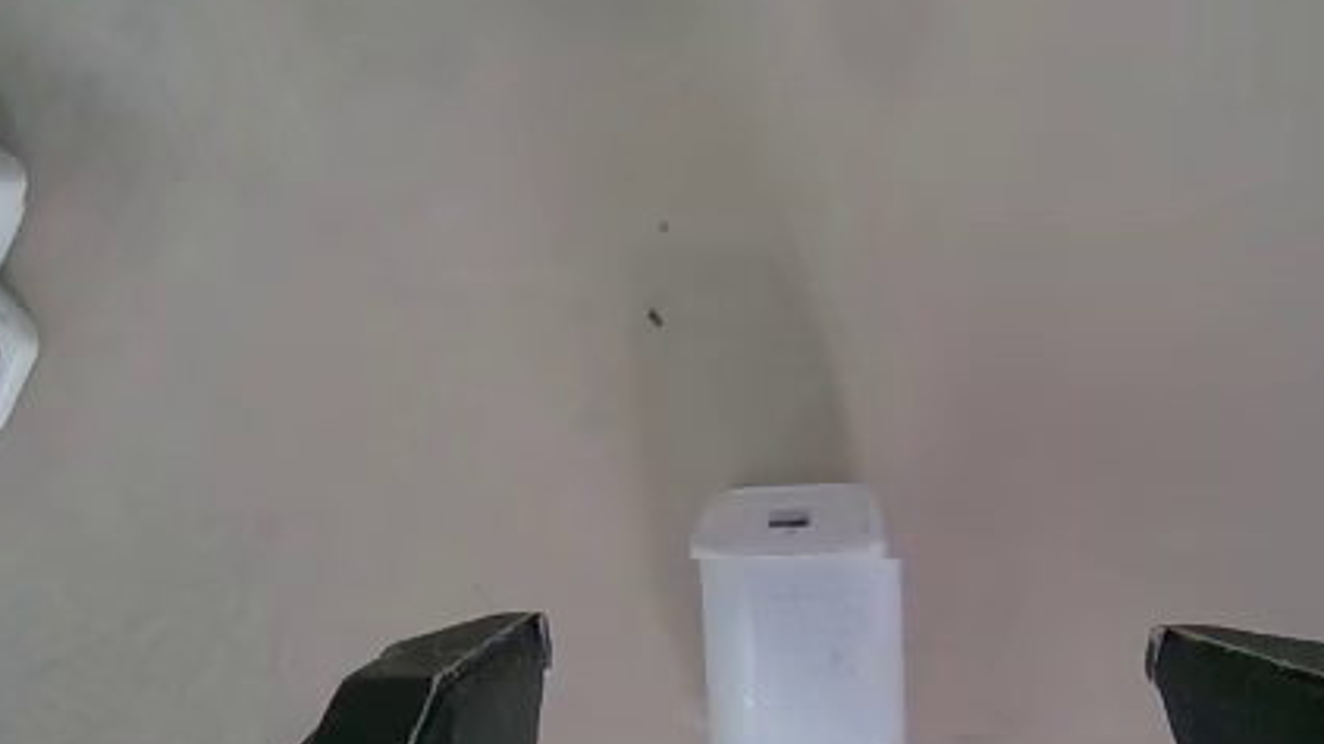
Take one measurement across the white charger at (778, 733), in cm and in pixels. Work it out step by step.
Actual size ~ 2.3 cm
Endpoints: (710, 739), (904, 723)
Apparent size = sqrt((904 - 710)**2 + (739 - 723)**2) = 195 px
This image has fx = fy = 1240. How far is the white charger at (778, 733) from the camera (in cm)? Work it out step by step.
Distance = focal length * actual size / apparent size = 1240 * 2.3 / 195 = 14.6 cm
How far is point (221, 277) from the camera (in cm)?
16.0
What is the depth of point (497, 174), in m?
0.15
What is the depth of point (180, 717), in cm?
18.1
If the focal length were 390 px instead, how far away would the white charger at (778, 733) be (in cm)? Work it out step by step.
Distance = focal length * actual size / apparent size = 390 * 2.3 / 195 = 4.6 cm
